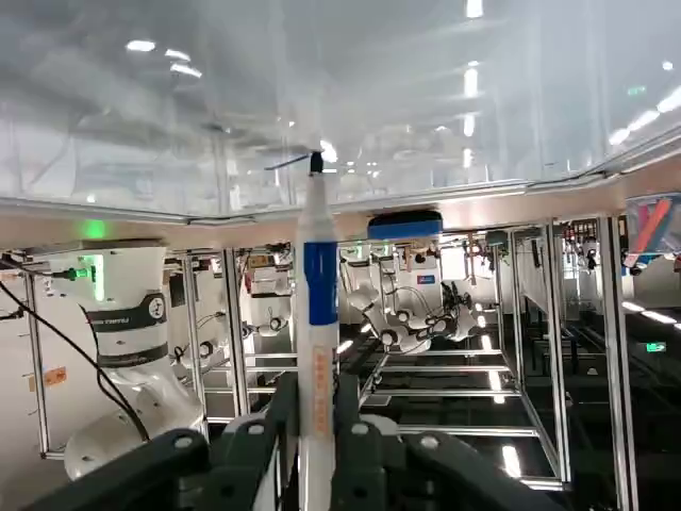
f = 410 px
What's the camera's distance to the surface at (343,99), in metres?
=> 0.108 metres
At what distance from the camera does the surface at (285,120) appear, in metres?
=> 0.120 metres
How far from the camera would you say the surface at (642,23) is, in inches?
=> 3.2 inches
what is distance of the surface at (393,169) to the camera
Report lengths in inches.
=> 8.2 inches
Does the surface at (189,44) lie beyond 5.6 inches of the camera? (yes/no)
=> No
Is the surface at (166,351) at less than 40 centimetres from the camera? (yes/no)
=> No
